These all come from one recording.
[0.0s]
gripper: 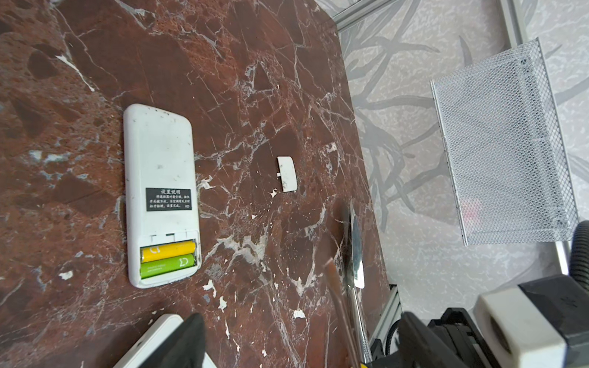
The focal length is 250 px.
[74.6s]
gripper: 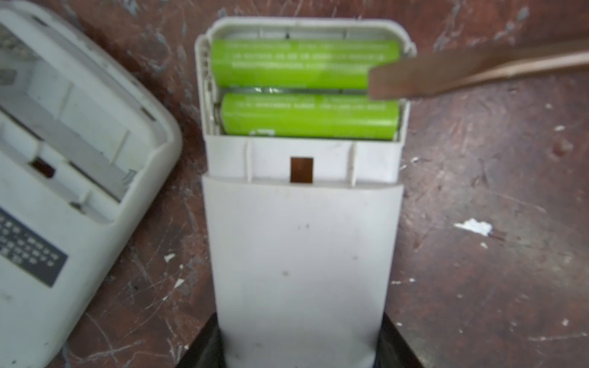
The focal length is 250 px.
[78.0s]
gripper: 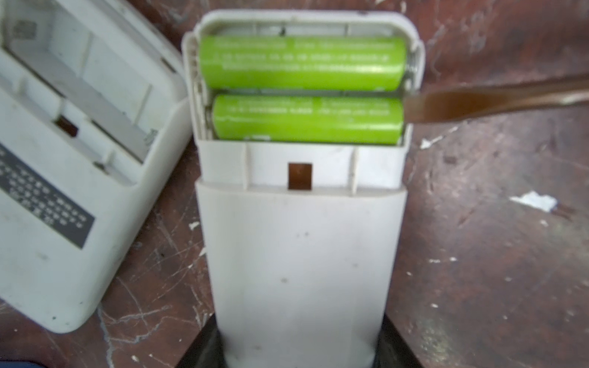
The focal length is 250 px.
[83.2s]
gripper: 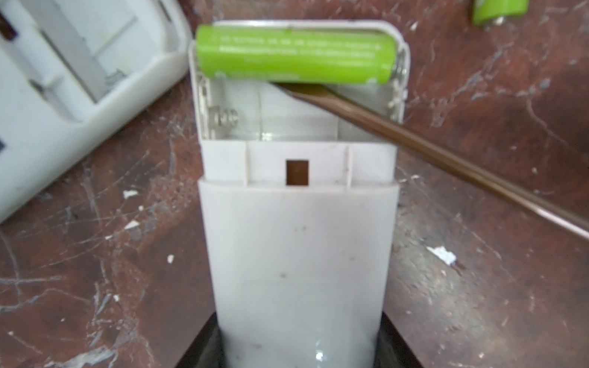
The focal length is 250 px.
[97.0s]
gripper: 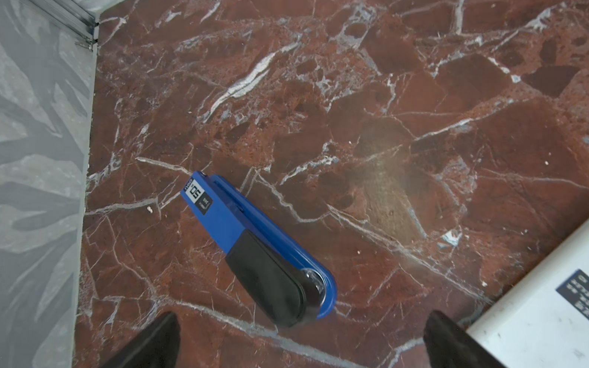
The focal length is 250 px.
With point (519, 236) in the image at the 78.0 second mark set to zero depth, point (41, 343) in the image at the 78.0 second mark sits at 8.7 cm.
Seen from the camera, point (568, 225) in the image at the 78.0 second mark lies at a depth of 6.7 cm.
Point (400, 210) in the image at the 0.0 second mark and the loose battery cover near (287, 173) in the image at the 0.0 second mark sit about 45.2 cm from each other.
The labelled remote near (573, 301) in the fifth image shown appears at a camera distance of 13.9 cm.
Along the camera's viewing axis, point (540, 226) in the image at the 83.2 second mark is 8.0 cm out.
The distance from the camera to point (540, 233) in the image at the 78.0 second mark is 6.9 cm.
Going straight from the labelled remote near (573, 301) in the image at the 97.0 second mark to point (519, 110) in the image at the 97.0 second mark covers 11.9 cm.
